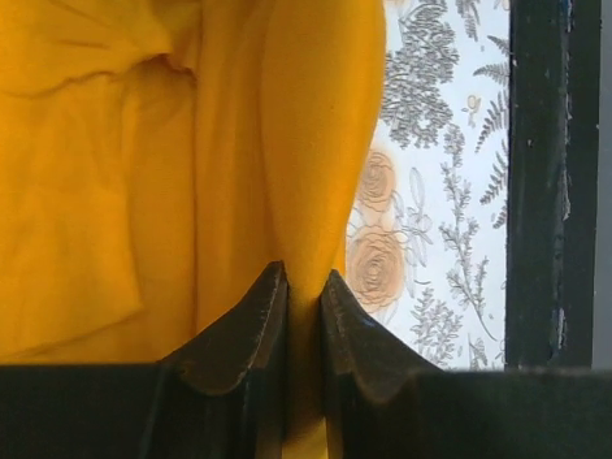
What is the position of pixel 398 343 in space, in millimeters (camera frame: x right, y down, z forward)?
(16, 20, 91)

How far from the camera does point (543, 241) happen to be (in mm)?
337

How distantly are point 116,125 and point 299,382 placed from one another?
95mm

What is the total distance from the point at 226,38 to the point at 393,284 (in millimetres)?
138

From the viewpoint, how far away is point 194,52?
0.541ft

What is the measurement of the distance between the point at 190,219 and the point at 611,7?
40.4 centimetres

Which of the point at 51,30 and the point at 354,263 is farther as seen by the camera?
the point at 354,263

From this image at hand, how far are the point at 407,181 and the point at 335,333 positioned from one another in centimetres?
16.7

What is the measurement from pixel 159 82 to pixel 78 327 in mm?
80

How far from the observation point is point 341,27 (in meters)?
0.13

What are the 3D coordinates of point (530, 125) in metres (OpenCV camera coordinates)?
(0.145, -0.067, 0.326)

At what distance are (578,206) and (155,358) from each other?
1.072 ft

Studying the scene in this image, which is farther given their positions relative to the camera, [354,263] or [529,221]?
[529,221]

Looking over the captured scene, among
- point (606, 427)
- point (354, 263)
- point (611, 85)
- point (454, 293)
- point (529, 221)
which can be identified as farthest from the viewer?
point (611, 85)

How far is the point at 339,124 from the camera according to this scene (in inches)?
5.14

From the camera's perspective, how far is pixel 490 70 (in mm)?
293

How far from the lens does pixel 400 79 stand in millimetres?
245

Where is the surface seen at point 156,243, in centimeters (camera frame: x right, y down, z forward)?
(-4.8, 0.5, 16.5)

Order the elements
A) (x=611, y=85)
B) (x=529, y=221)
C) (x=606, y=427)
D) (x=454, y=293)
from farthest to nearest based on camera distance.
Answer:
(x=611, y=85)
(x=529, y=221)
(x=454, y=293)
(x=606, y=427)

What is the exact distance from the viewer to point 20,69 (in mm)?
137

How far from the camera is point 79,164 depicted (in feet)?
0.49

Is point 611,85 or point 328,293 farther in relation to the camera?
point 611,85

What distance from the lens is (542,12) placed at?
1.080 feet
